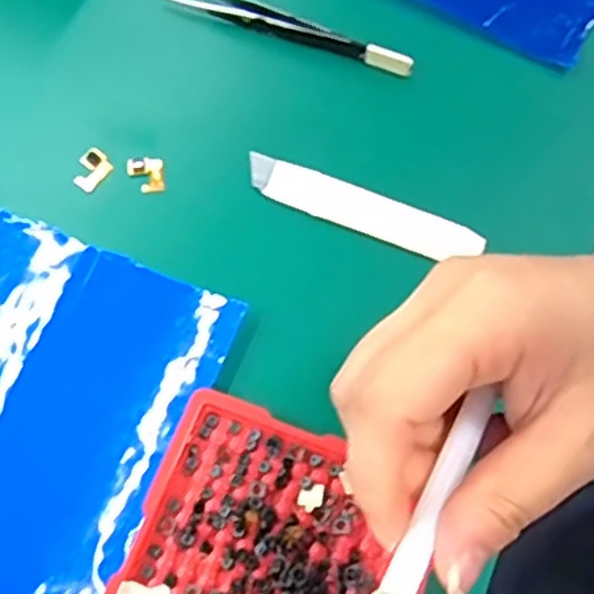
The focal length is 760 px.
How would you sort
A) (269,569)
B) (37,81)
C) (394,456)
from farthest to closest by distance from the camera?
1. (37,81)
2. (269,569)
3. (394,456)

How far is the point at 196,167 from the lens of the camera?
33.2 centimetres

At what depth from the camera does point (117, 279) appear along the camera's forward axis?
12.31 inches

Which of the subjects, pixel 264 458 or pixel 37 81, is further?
pixel 37 81

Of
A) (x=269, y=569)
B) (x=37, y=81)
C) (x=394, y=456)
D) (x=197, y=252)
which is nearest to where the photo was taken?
(x=394, y=456)

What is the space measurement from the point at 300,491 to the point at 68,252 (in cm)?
13.6

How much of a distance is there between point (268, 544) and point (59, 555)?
0.076 meters

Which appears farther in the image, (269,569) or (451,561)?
(269,569)

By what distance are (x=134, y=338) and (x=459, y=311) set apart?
0.504ft

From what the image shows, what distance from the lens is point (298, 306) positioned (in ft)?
1.008

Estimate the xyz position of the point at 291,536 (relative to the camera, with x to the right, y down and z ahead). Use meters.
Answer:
(-0.003, 0.083, 0.270)

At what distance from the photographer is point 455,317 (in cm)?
19.3

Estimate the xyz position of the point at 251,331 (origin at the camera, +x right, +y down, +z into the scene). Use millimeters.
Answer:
(-19, 13, 300)

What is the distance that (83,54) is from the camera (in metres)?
0.367

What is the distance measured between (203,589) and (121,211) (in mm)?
155

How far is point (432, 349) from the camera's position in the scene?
191 mm

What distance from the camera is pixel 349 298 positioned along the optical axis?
0.311 m

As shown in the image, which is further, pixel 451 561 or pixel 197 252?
pixel 197 252

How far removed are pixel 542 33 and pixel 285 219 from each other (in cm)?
15.5

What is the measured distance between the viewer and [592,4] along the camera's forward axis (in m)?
0.366

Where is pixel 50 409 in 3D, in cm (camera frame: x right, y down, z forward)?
(-9.7, 4.4, 29.5)

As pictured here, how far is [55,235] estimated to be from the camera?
31.7 cm

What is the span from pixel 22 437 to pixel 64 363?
0.032 metres
